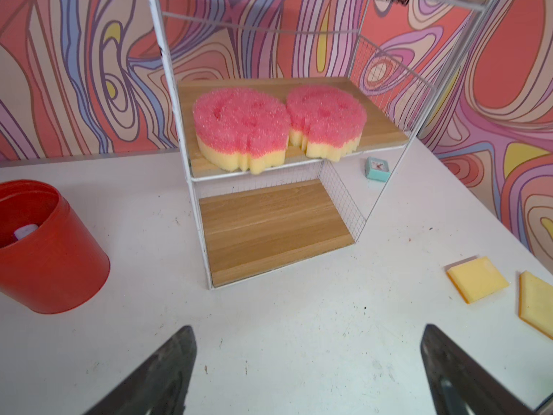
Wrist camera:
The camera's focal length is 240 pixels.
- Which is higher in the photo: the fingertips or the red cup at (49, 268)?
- The red cup at (49, 268).
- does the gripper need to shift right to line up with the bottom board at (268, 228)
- No.
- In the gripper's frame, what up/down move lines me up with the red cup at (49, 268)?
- Down 11.5 cm.
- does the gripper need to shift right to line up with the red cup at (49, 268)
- No.
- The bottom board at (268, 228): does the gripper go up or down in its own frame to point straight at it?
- Down.
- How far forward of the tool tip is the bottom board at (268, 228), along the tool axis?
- 36.6 cm.
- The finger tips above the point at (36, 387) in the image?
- Yes.
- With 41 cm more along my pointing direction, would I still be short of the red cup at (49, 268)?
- No.
